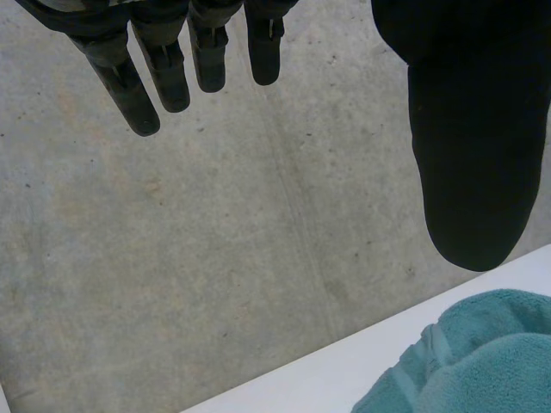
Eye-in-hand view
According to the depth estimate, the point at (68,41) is 59 cm from the camera.
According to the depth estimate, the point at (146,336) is 61 cm from the camera.
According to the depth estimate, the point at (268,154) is 68 cm from the camera.
